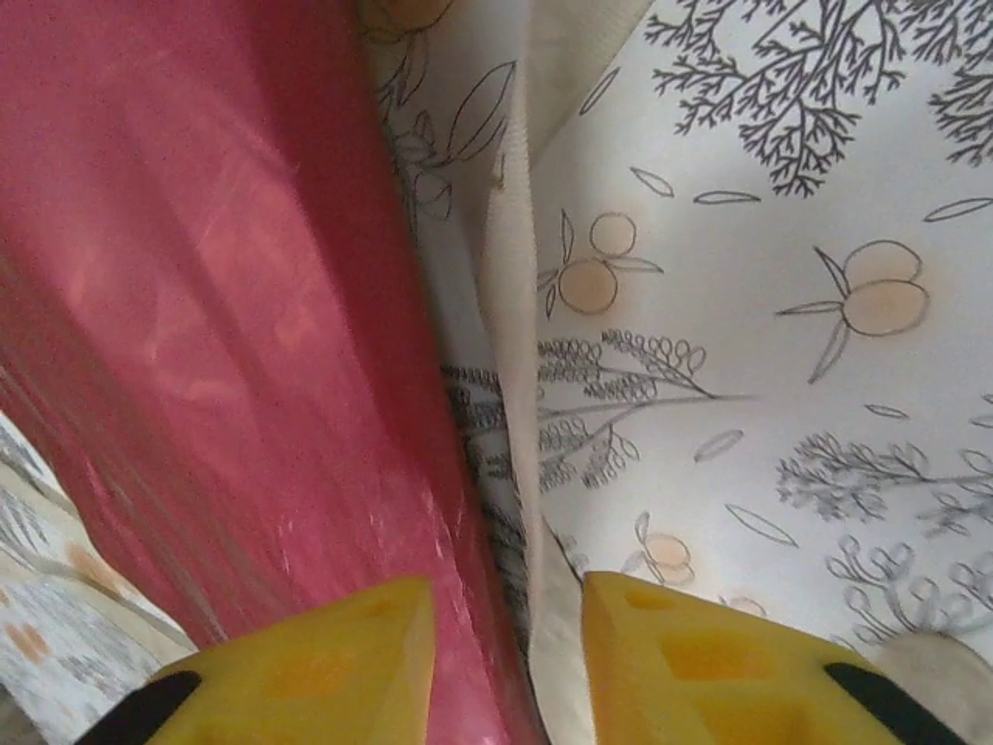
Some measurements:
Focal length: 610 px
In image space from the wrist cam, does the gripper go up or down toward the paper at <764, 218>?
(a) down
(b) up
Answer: (b)
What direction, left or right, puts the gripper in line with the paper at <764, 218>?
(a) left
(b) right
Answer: (b)
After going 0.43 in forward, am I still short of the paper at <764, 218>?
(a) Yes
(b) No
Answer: (a)
